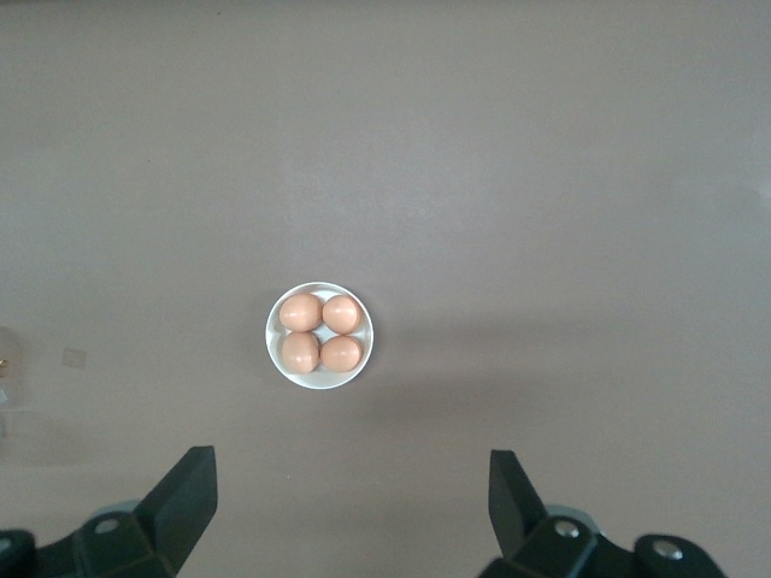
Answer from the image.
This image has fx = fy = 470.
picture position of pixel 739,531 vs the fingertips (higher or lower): lower
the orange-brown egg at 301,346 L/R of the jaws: left
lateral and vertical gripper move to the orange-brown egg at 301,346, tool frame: 8.2 cm to the left, then 4.2 cm down
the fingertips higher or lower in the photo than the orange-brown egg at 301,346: lower
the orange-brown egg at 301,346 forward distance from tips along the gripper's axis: 35.1 cm
